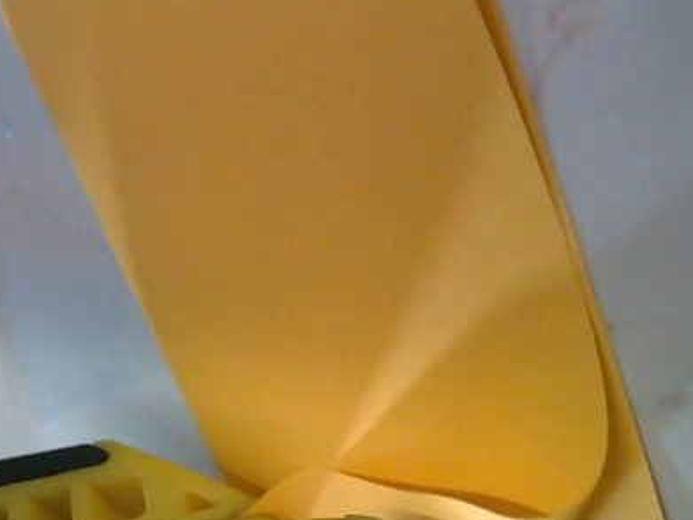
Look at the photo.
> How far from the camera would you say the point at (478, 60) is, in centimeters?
7.5cm.
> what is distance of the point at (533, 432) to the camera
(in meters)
0.085m.
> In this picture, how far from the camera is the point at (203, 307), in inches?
5.3in.
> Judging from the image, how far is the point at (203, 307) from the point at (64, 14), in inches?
2.5in.
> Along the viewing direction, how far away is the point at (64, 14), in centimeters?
13.6cm.
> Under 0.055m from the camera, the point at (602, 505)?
Nope.
